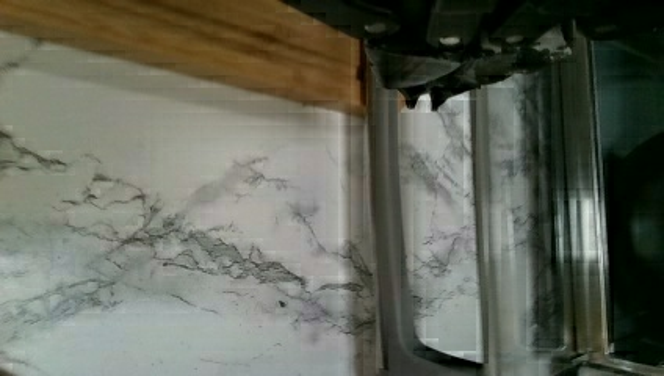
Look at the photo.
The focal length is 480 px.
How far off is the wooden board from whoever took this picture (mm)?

In camera coordinates, the wooden board has a depth of 243 millimetres.

